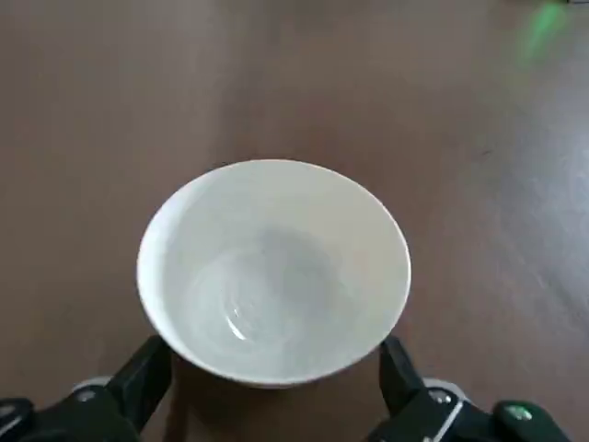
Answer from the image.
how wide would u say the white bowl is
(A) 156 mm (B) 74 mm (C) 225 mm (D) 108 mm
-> (D) 108 mm
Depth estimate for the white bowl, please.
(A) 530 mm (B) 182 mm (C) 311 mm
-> (B) 182 mm
